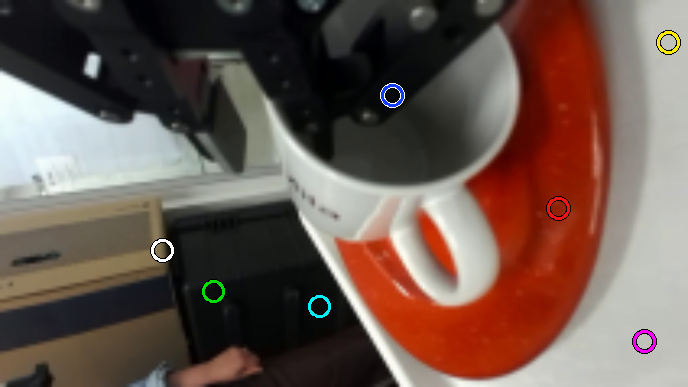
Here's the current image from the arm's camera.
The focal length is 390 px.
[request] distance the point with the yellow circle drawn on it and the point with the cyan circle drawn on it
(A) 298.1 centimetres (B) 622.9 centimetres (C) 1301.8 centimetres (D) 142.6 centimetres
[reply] D
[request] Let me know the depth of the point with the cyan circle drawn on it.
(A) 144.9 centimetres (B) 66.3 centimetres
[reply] A
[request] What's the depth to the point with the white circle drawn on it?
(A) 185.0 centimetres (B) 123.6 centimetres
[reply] B
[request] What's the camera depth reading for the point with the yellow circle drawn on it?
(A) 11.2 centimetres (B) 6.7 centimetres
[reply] A
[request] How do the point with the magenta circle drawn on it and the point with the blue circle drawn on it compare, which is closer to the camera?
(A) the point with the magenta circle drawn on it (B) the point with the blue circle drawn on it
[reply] B
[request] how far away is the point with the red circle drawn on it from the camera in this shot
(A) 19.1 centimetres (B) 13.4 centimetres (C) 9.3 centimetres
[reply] B
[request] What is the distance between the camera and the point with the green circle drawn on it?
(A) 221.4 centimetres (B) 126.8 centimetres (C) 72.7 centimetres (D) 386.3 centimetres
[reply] B
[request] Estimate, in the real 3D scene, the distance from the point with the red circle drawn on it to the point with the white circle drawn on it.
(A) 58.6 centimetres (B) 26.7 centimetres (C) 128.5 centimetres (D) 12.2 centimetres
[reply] C
